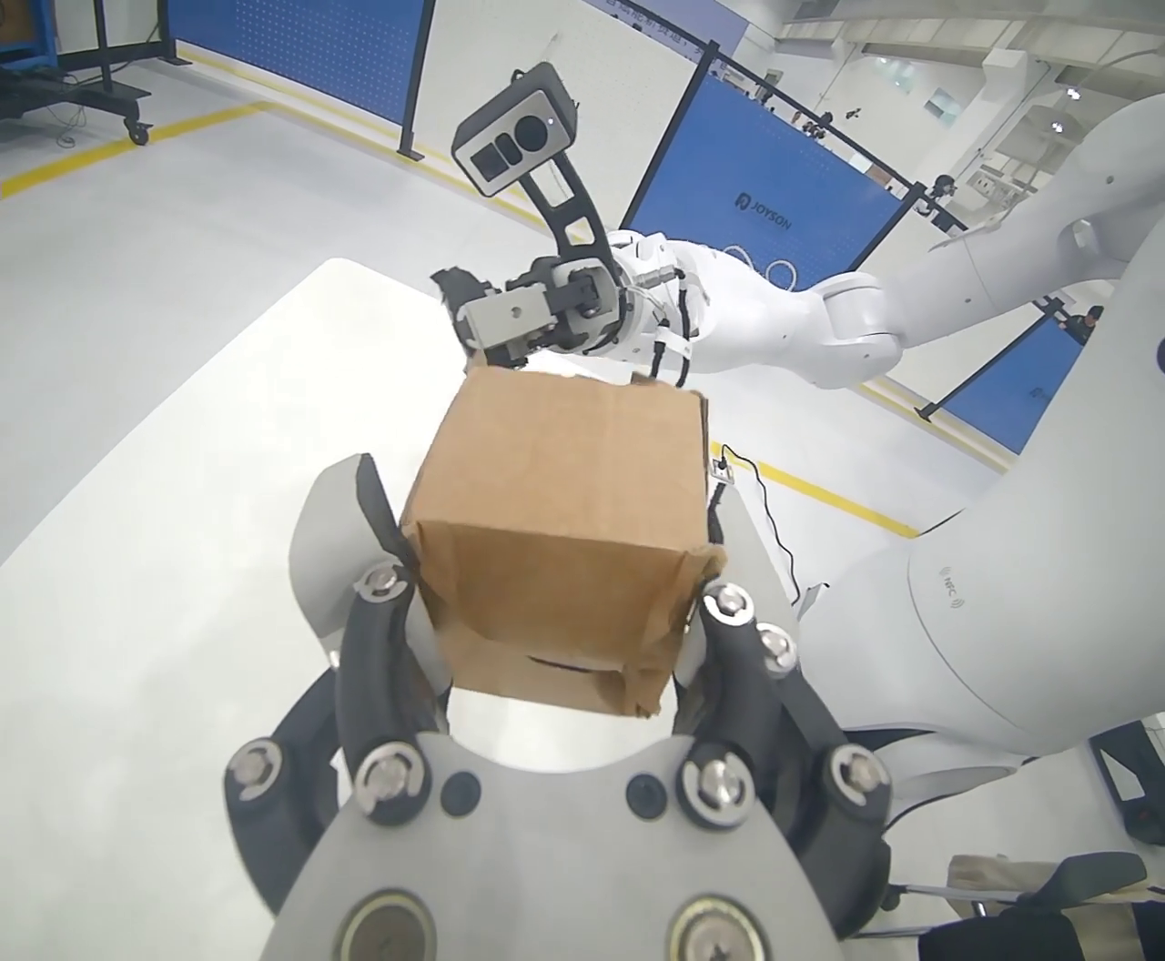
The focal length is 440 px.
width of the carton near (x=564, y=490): 7.2 centimeters.
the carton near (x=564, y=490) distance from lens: 10.0 centimeters.
